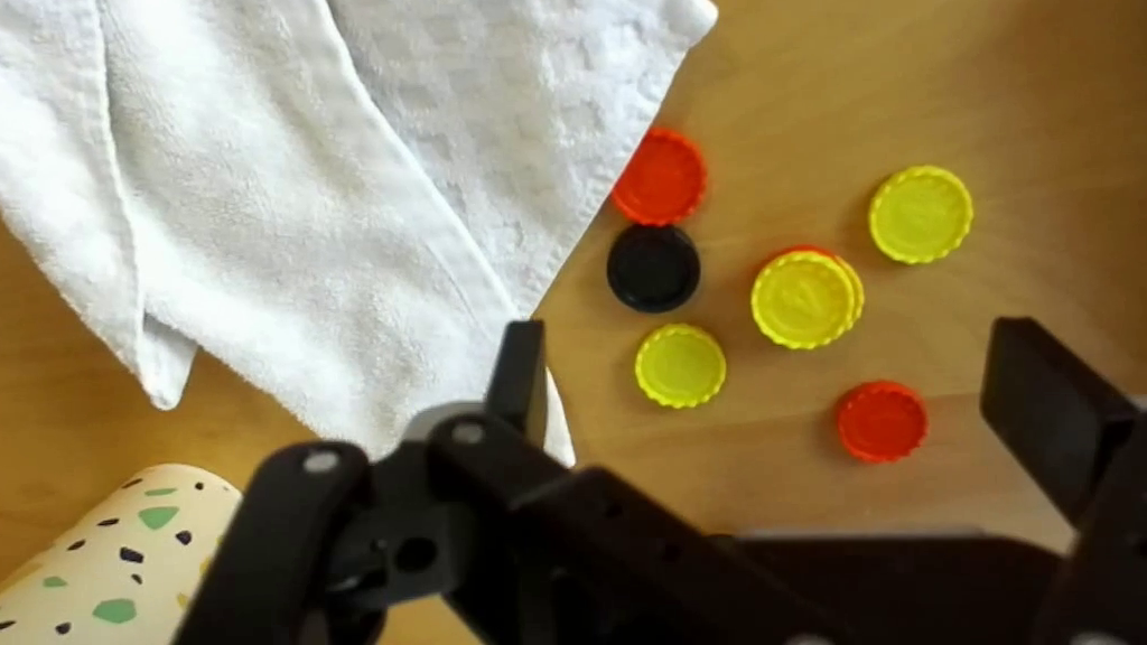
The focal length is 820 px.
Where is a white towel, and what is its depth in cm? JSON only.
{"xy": [399, 64], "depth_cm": 24.6}
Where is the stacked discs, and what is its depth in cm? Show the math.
Position in the image: (804, 299)
Endpoints: (807, 248), (807, 349)
Span in pixels = 349 - 248 = 101 px
True span ≈ 3.4 cm
Depth = focal length * true span / span in pixels = 820 * 3.4 / 101 = 27.6 cm
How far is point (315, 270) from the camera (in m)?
0.276
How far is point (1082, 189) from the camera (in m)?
0.258
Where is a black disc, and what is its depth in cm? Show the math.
Position in the image: (654, 268)
Endpoints: (606, 267), (700, 271)
Span in pixels = sqrt((700 - 606)^2 + (271 - 267)^2) = 94 px
True span ≈ 3.1 cm
Depth = focal length * true span / span in pixels = 820 * 3.1 / 94 = 27.0 cm
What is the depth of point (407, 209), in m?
0.259
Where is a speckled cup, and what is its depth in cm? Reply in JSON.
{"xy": [108, 554], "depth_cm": 29.0}
